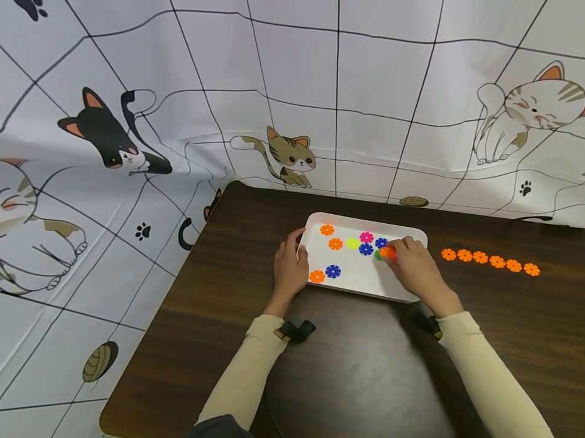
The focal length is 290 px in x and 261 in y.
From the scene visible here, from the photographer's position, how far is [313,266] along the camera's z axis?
63.6 centimetres

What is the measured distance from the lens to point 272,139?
1.893 feet

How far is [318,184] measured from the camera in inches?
25.44

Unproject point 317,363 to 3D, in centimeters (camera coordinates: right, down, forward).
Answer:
(4.6, 28.7, 52.4)

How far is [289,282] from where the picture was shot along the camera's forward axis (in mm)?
548

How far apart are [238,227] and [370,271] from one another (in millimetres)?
324

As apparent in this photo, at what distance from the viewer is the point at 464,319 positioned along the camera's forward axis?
41.1cm

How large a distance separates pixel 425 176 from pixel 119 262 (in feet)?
1.77

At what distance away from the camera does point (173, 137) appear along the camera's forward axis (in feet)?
1.88

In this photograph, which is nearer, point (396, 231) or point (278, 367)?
point (278, 367)

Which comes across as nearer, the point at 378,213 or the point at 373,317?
the point at 373,317

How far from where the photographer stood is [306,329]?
1.773ft

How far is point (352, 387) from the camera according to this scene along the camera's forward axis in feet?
1.63

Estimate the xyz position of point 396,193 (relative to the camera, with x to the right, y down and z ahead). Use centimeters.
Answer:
(22.2, -6.1, 60.3)

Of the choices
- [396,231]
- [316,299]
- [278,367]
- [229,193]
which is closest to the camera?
[278,367]

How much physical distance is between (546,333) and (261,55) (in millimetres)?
728

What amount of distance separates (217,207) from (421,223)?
1.669ft

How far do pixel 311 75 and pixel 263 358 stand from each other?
475 millimetres

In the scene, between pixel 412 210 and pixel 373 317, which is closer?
pixel 373 317

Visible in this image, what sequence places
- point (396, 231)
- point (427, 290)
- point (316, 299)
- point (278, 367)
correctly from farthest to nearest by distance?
point (396, 231), point (316, 299), point (278, 367), point (427, 290)

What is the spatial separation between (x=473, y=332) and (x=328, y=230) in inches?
14.67

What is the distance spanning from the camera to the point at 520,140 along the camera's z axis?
44.7 centimetres

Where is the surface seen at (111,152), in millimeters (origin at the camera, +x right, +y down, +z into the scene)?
(-222, -91, 400)
